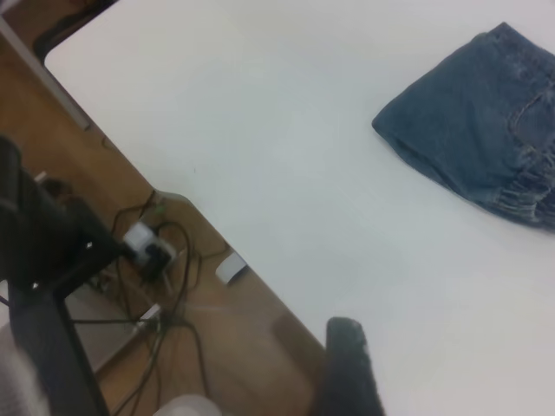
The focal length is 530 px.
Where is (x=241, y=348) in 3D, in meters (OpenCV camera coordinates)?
(-0.093, 0.404, 1.567)

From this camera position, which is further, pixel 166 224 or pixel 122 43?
pixel 166 224

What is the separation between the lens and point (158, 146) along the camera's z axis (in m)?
0.79

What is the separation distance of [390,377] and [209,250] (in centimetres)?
123.5

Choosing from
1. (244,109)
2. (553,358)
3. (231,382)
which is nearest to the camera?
(553,358)

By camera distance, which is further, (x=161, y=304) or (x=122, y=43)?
(x=161, y=304)

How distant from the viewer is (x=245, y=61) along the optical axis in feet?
2.74

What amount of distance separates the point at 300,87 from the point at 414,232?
290mm

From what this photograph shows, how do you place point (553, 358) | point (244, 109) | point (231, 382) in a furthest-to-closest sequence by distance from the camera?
point (231, 382)
point (244, 109)
point (553, 358)

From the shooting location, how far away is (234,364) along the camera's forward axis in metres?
1.55

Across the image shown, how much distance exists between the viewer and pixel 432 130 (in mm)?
657

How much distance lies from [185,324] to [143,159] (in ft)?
3.16

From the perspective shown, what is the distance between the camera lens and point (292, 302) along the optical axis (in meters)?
0.63

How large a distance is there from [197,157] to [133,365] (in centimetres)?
106.4

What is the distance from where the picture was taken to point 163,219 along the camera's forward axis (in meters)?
1.85

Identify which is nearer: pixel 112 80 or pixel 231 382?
pixel 112 80

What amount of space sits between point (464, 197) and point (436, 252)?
7.7 centimetres

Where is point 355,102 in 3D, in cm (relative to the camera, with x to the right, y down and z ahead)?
(11.7, -15.6, 74.8)

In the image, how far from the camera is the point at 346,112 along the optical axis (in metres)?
0.74

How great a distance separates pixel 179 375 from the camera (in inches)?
61.98

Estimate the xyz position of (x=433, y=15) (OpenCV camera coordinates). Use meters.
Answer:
(0.239, -0.295, 0.794)

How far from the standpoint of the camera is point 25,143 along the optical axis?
2097mm

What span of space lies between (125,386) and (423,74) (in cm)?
128.9
